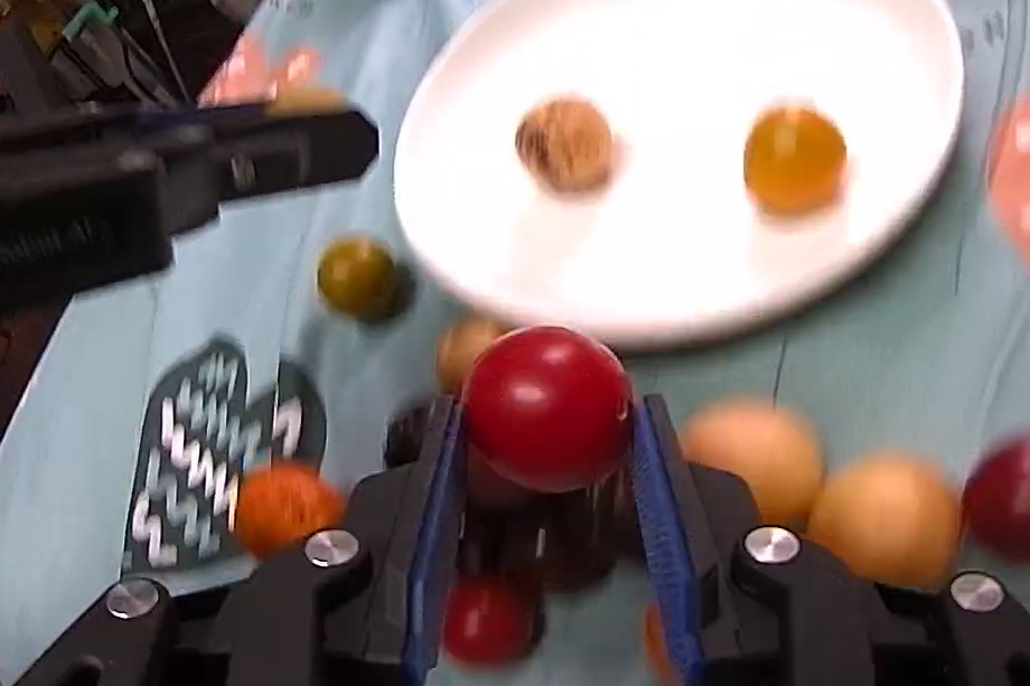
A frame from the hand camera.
If the picture loses rows of pixels from its bottom, does the olive fruit located at (356, 276) outlast the red fruit located at (548, 407)? yes
Which of the olive fruit located at (356, 276) or the red fruit located at (548, 407) sits with a smaller gap to the image's upper border? the olive fruit
Which side of the frame, left or right, would you cut away to lose the red fruit located at (548, 407) while keeping the olive fruit located at (356, 276)? right
Someone directly behind the camera, looking where it looks, wants to face the plate located at (887, 207). Should they turn left or right? right
After rotating the picture a whole turn, is the olive fruit located at (356, 276) on the left or right of the red fruit located at (548, 407)? left
